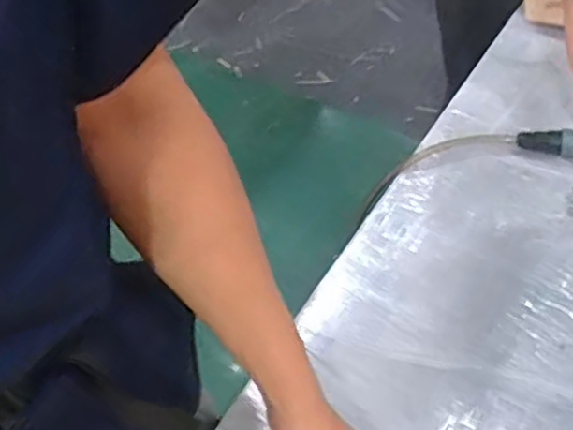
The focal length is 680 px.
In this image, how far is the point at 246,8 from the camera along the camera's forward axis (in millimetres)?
2102

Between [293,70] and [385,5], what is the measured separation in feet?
1.210

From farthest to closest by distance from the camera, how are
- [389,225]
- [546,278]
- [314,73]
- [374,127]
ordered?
[314,73] > [374,127] > [389,225] > [546,278]

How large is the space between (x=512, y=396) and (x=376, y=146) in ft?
3.830

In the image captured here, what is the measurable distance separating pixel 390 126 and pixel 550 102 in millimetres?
1016

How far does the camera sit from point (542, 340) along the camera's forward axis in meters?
0.583

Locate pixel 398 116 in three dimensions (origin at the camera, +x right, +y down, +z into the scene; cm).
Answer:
(29.5, -26.0, 175.0)

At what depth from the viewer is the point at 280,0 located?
7.078 feet

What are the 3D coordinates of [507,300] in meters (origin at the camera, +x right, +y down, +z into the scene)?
(0.202, 0.077, 0.610)

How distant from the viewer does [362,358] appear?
1.998ft

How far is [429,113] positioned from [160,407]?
1.402m

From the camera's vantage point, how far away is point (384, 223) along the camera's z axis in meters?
0.687

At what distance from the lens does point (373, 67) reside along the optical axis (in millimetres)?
1910

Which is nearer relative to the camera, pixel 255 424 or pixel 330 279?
pixel 255 424

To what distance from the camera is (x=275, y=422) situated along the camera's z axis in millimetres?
499

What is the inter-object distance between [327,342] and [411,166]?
0.217m

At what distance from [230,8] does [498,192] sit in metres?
1.598

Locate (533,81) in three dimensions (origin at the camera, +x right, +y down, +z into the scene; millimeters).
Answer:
(288, -155, 763)

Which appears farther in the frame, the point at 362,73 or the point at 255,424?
the point at 362,73

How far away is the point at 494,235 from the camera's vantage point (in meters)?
0.650

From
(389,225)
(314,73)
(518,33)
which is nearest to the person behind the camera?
(389,225)

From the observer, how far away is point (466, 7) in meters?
0.903

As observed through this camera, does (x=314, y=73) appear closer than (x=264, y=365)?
No
